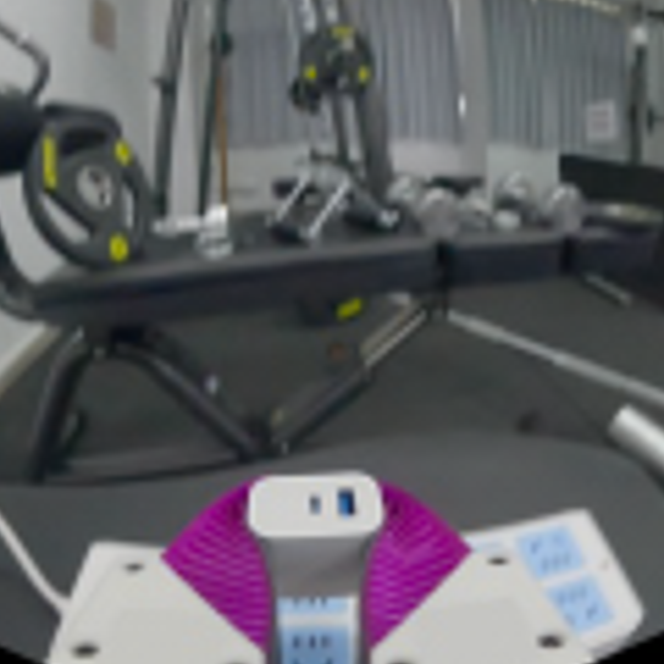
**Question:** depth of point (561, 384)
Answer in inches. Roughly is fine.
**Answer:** about 59 in

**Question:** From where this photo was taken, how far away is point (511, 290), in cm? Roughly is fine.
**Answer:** about 244 cm

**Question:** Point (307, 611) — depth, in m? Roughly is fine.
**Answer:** about 0.21 m

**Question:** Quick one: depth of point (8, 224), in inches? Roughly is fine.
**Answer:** about 61 in

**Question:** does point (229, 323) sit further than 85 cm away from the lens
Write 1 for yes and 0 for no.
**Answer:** 1

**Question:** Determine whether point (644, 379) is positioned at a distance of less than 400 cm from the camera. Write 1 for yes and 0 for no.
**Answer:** 1

